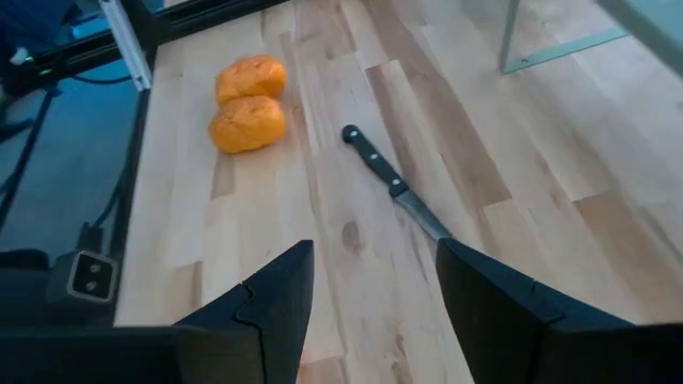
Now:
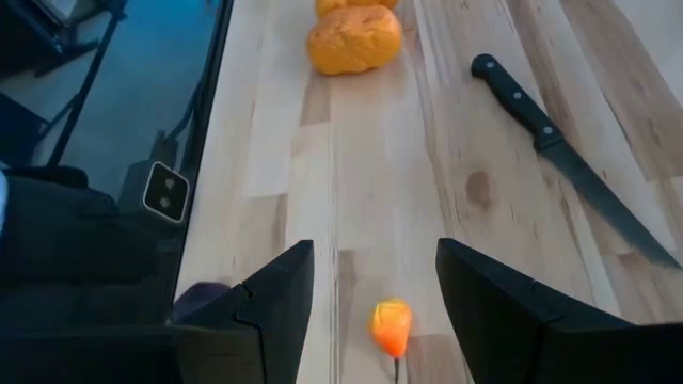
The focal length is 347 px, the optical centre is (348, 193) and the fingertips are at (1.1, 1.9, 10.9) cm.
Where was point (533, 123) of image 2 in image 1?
[386, 177]
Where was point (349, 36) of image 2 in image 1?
[240, 124]
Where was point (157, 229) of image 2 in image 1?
[85, 310]
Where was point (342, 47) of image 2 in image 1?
[236, 132]
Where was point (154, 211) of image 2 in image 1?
[81, 295]
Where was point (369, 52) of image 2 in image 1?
[259, 134]
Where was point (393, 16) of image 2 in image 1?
[275, 103]
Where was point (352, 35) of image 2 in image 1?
[242, 123]
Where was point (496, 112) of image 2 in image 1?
[362, 170]
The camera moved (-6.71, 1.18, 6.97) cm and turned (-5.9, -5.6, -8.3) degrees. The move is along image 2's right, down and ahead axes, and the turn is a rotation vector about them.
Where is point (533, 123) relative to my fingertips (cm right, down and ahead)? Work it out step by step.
Match in image 1: (386, 177)
Lens distortion: small
Corrected for the turn = (386, 177) rotated by (5.9, 5.6, 8.3) degrees = (426, 149)
Shift in x = 426 - 533 = -107 px
Pixels from centre = 426 - 348 = 78 px
Depth = (focal length · move right - pixels from centre · move ahead) / shift = (347 · (-6.71) - 78 · 6.97) / (-107) = (-2328.37 - 543.66) / (-107) = -2872.03 / (-107) = 26.8 cm
Right of the camera = (x - centre x) · depth / focal length = (533 - 348) · 26.8 / 347 = 14.3 cm
Down from the camera = (y - centre y) · depth / focal length = (123 - 193) · 26.8 / 347 = -5.4 cm
From the fingertips = (right, down, depth) - fingertips = (14.3, -5.4, 26.8) - (1.1, 1.9, 10.9) = (13.2, -7.3, 15.9) cm
Between the fingers? no
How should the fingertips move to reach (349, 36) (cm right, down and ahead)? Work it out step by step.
Match in image 1: (240, 124)
Lens distortion: small
Corrected for the turn = (240, 124) rotated by (5.9, 5.6, 8.3) degrees = (287, 76)
Shift in x = 287 - 349 = -62 px
Pixels from centre = 287 - 348 = -61 px
Depth = (focal length · move right - pixels from centre · move ahead) / shift = (347 · (-6.71) - (-61) · 6.97) / (-62) = (-2328.37 - (-425.17)) / (-62) = -1903.2 / (-62) = 30.7 cm
Right of the camera = (x - centre x) · depth / focal length = (349 - 348) · 30.7 / 347 = 0.1 cm
Down from the camera = (y - centre y) · depth / focal length = (36 - 193) · 30.7 / 347 = -13.9 cm
From the fingertips = (right, down, depth) - fingertips = (0.1, -13.9, 30.7) - (1.1, 1.9, 10.9) = (-1.0, -15.8, 19.8) cm
Between the fingers? no
